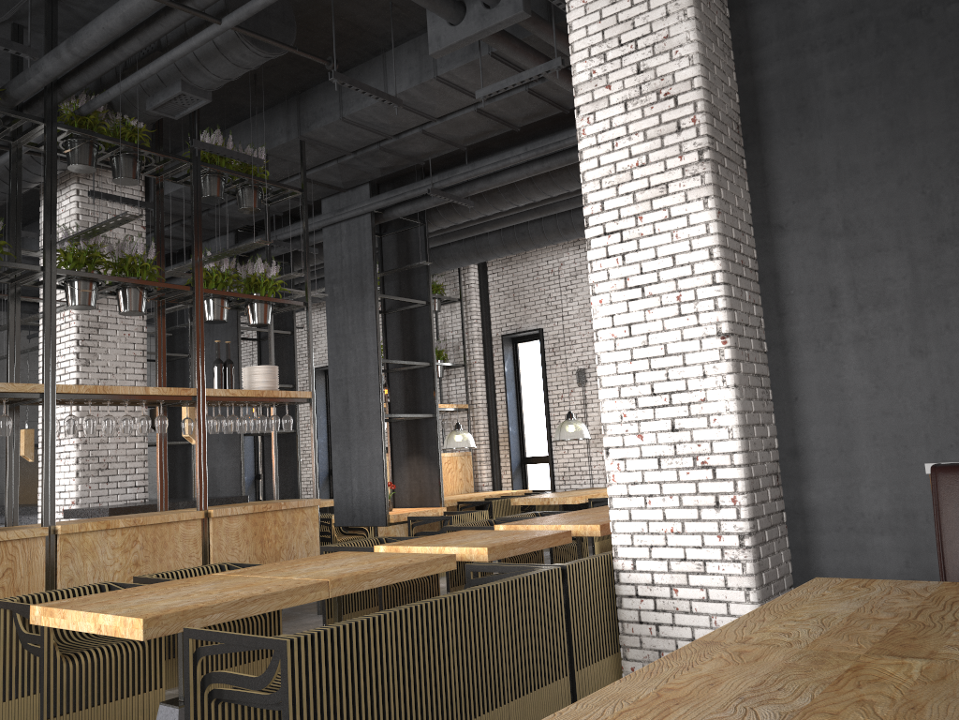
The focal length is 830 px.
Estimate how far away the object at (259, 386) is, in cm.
773.9
